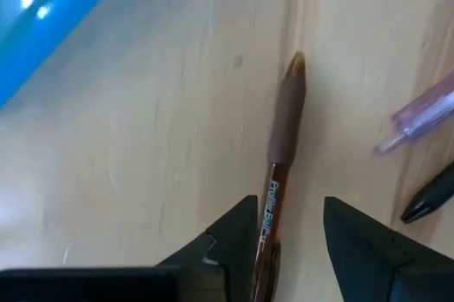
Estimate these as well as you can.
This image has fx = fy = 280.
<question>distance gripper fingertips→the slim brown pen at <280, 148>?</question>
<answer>2.6 centimeters</answer>
